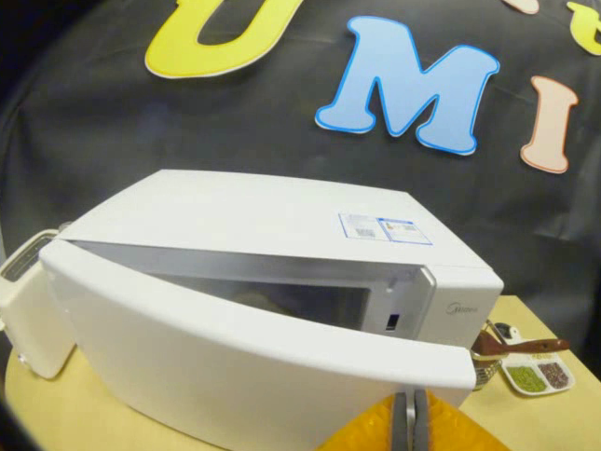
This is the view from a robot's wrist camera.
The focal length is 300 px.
(1) If you measured straight from the surface at x=586, y=217 to the surface at x=157, y=222 with a ruler, what would you get? Round it. Tell me briefly.
Solution: Around 98cm, point to point.
(2) How far away does the surface at x=157, y=222 sit from the point where this was shot? Round it. Tell me briefly.
Solution: Roughly 27cm.
(3) How much distance separates the camera from the surface at x=524, y=294? Round it. Tell me briefly.
Solution: About 65cm from the camera.
